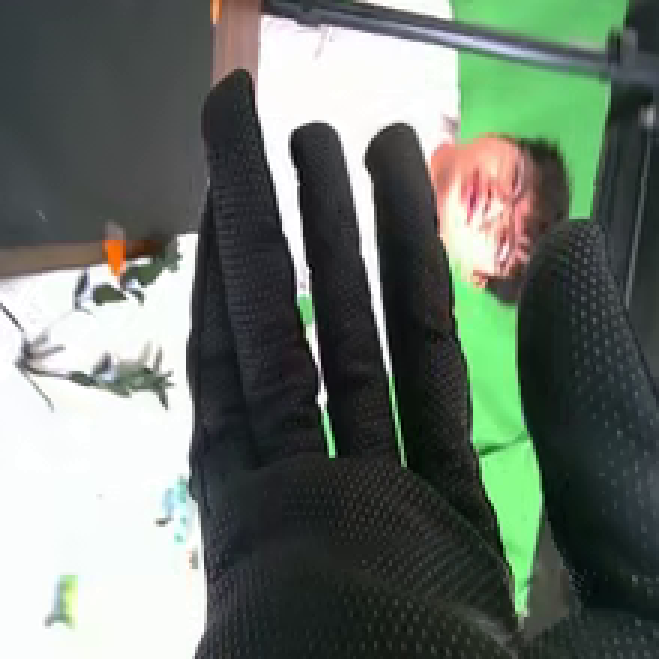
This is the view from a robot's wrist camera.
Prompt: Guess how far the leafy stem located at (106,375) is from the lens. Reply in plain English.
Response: The range from the camera to the leafy stem located at (106,375) is 20.3 cm.

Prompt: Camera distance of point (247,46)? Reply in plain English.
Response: The estimated depth of point (247,46) from the camera is 41.7 cm.

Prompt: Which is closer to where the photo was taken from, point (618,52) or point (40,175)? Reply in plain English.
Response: Weighing point (618,52) against point (40,175) for camera distance, the nearer is point (40,175).

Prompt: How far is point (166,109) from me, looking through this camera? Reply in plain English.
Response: By my estimate, point (166,109) is 24.2 cm from the camera.

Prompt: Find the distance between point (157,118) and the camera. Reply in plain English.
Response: The camera depth at point (157,118) is 23.4 cm.

